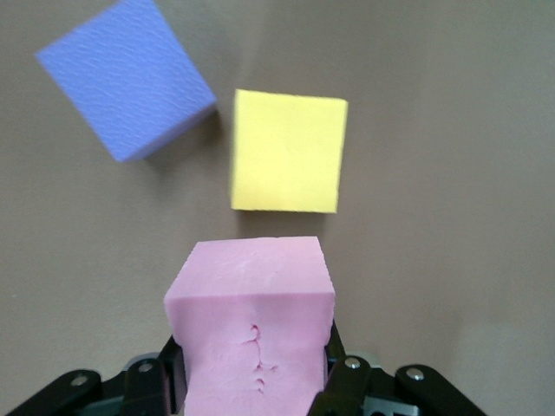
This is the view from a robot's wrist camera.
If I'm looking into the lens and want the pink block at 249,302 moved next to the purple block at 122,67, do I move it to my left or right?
right
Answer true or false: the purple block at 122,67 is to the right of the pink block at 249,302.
false
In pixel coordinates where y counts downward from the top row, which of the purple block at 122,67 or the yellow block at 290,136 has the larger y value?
the yellow block
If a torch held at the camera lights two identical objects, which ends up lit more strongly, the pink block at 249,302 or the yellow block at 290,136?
the pink block
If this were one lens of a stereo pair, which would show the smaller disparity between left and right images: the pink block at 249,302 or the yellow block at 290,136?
the yellow block
